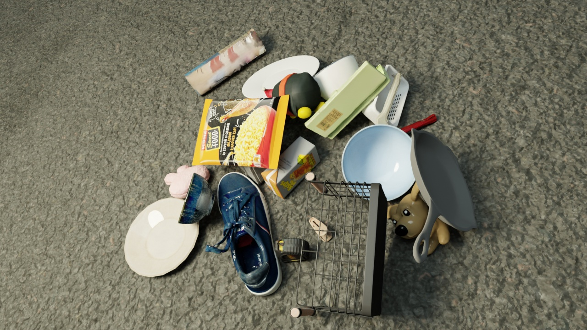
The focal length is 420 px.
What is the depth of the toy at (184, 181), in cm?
100.7
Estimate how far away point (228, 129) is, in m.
0.899
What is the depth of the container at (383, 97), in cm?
93.4
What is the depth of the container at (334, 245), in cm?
72.6
